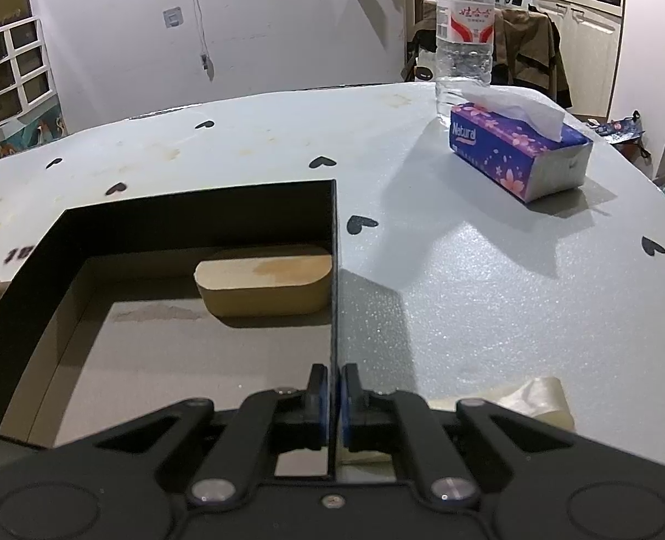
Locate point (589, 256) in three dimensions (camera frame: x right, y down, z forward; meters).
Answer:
(0.194, -0.011, 0.266)

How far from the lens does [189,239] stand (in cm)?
25.9

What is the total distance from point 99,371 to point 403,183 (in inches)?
11.30

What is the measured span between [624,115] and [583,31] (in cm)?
51.8

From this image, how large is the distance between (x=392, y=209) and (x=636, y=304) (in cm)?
20.3

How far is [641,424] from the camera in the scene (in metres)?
0.162

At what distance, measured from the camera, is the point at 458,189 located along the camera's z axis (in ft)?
1.127

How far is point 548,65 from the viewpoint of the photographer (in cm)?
92.2

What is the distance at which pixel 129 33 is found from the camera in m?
0.950

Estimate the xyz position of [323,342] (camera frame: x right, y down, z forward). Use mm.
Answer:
(-5, 41, 228)

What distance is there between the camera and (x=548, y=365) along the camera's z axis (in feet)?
0.660

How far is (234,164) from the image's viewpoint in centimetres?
41.3

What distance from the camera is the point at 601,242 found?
0.905ft

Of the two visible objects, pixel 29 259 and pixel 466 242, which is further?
pixel 466 242

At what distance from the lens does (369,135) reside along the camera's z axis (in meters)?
0.440

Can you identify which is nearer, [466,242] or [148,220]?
[148,220]

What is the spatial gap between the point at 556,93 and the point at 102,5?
1355 millimetres

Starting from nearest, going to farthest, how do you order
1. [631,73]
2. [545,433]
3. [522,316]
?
1. [545,433]
2. [522,316]
3. [631,73]

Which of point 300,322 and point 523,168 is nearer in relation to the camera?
point 300,322

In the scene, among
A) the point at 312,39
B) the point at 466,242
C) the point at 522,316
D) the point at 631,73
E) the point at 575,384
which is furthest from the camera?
the point at 631,73

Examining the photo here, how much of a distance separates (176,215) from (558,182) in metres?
0.307

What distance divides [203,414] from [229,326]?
167mm

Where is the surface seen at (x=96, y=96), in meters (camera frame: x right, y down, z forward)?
(-0.754, -0.551, 1.061)
